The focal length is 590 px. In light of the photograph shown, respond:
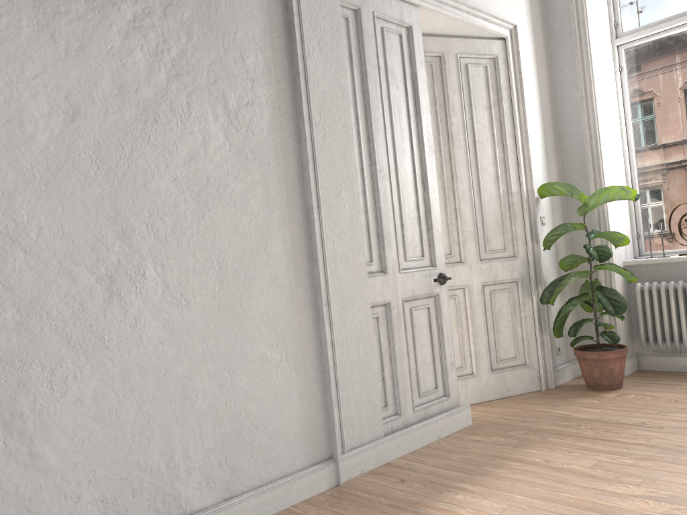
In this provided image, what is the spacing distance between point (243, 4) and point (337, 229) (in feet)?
4.04

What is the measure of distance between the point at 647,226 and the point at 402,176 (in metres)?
2.58

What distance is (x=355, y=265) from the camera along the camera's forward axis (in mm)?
3356

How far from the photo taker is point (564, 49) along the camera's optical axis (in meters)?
5.13

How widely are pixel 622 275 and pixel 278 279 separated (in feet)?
9.63

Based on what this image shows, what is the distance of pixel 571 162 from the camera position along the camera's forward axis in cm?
515

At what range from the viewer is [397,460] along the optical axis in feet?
11.1

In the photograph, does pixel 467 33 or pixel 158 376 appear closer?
pixel 158 376

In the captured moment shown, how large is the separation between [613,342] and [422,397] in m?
1.68

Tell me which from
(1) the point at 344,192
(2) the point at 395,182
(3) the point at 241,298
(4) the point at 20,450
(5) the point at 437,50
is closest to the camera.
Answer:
(4) the point at 20,450

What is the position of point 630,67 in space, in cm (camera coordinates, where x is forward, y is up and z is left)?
(523, 172, -253)

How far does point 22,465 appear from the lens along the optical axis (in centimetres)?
211

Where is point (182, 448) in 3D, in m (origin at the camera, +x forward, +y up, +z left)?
(2.54, -0.80, 0.69)

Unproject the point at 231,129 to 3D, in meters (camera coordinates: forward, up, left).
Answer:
(2.84, 0.64, 0.53)

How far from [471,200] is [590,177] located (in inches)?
47.4

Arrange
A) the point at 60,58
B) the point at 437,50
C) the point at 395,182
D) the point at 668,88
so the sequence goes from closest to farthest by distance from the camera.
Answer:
the point at 60,58 < the point at 395,182 < the point at 437,50 < the point at 668,88

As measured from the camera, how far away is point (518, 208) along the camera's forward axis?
4712mm

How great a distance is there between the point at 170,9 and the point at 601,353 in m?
3.70

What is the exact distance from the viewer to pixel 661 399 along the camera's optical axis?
162 inches

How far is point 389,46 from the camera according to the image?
12.4 ft

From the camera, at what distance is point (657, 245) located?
5175mm

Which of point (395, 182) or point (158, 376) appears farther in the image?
point (395, 182)

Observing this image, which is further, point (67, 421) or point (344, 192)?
point (344, 192)
